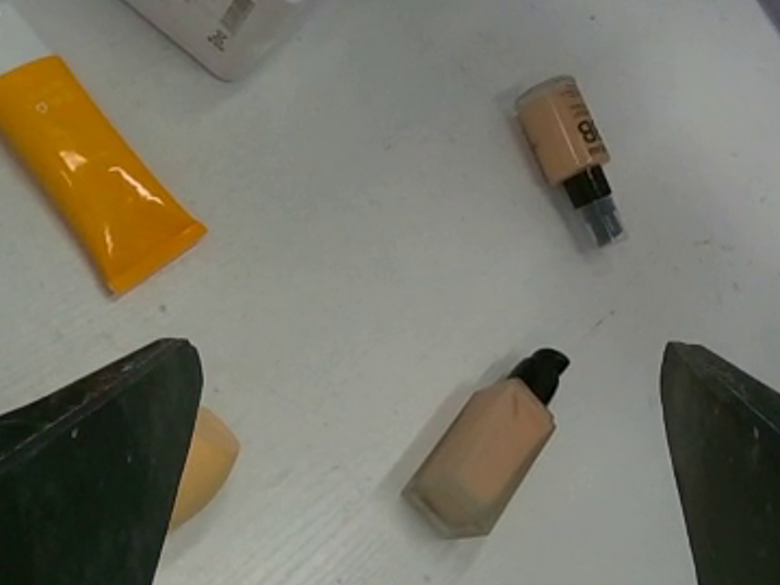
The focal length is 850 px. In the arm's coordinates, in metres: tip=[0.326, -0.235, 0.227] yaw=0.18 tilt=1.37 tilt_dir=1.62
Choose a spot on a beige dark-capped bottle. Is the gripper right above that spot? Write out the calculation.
Beige dark-capped bottle: pixel (490, 449)
Going straight down, the gripper lands at: (132, 520)
Offset right in the image ≈ 0.137 m
Offset up in the image ≈ 0.039 m
Image right, in the arm's axes = (cos(yaw), sin(yaw)) = (cos(0.18), sin(0.18)) = (0.984, 0.179)
Image up, in the arm's axes = (-sin(yaw), cos(yaw)) = (-0.179, 0.984)
Move = offset right × image right + offset up × image up = 0.137 × (0.984, 0.179) + 0.039 × (-0.179, 0.984) = (0.128, 0.063) m
New position = tip + move = (0.326, -0.235) + (0.128, 0.063) = (0.454, -0.172) m
Length of the move = √(0.128² + 0.063²) = 0.143 m
Lined up (within 0.02 m)? 0.143 ≥ 0.02, so no
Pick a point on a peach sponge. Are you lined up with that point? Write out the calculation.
Peach sponge: pixel (204, 464)
Going straight down, the gripper lands at: (132, 520)
Offset right in the image ≈ 0.014 m
Offset up in the image ≈ 0.017 m
Image right, in the arm's axes = (cos(yaw), sin(yaw)) = (cos(0.18), sin(0.18)) = (0.984, 0.179)
Image up, in the arm's axes = (-sin(yaw), cos(yaw)) = (-0.179, 0.984)
Move = offset right × image right + offset up × image up = 0.014 × (0.984, 0.179) + 0.017 × (-0.179, 0.984) = (0.011, 0.019) m
New position = tip + move = (0.326, -0.235) + (0.011, 0.019) = (0.337, -0.216) m
Length of the move = √(0.011² + 0.019²) = 0.022 m
Lined up (within 0.02 m)? 0.022 ≥ 0.02, so no
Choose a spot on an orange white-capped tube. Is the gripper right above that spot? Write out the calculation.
Orange white-capped tube: pixel (83, 170)
Going straight down, the gripper lands at: (132, 520)
Offset right in the image ≈ -0.044 m
Offset up in the image ≈ 0.122 m
Image right, in the arm's axes = (cos(yaw), sin(yaw)) = (cos(0.18), sin(0.18)) = (0.984, 0.179)
Image up, in the arm's axes = (-sin(yaw), cos(yaw)) = (-0.179, 0.984)
Move = offset right × image right + offset up × image up = -0.044 × (0.984, 0.179) + 0.122 × (-0.179, 0.984) = (-0.065, 0.112) m
New position = tip + move = (0.326, -0.235) + (-0.065, 0.112) = (0.261, -0.123) m
Length of the move = √((-0.065)² + 0.112²) = 0.129 m
Lined up (within 0.02 m)? 0.129 ≥ 0.02, so no
